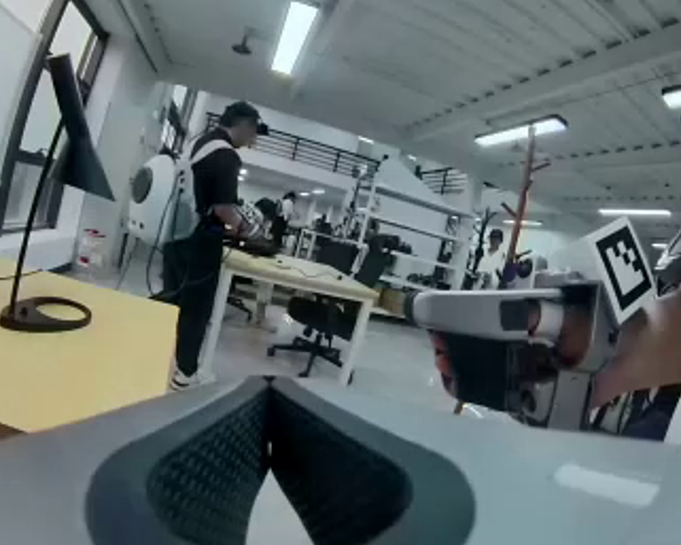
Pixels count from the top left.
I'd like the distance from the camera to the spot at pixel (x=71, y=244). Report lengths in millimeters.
The depth is 2479 millimeters.
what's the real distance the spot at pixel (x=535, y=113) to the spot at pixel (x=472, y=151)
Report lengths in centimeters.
Looks like 175.2 centimeters.
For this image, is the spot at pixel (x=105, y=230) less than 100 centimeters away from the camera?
no
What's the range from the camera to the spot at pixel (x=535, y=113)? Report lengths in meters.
About 3.081 meters from the camera.
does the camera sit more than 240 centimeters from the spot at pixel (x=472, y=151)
yes
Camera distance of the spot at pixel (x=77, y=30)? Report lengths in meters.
It's about 1.778 meters away.
